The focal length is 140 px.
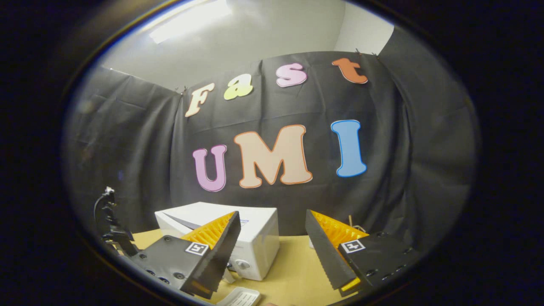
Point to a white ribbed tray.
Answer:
[239,297]

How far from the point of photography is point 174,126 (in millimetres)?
946

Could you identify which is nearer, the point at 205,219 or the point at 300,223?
the point at 205,219

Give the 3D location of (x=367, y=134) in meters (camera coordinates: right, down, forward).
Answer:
(0.469, -0.125, 0.548)

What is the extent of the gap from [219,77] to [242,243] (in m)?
1.198

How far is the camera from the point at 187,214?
39.4cm

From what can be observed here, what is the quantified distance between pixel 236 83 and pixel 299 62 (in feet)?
1.534

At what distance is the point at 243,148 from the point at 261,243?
0.530m

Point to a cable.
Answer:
(94,210)

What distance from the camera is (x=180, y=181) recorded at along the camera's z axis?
33.33 inches

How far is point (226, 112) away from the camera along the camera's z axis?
0.780m

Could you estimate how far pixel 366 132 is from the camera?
551 mm

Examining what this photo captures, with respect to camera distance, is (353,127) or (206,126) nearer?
(353,127)

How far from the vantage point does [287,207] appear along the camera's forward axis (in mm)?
615

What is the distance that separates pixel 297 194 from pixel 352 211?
30.1 centimetres

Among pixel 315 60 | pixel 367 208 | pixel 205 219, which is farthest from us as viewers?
pixel 315 60

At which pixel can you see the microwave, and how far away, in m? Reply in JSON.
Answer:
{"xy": [255, 238], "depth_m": 0.270}

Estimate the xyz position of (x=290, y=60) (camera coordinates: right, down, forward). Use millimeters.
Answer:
(122, -762, 719)

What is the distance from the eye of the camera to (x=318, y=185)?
590 millimetres

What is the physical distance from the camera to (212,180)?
2.469ft
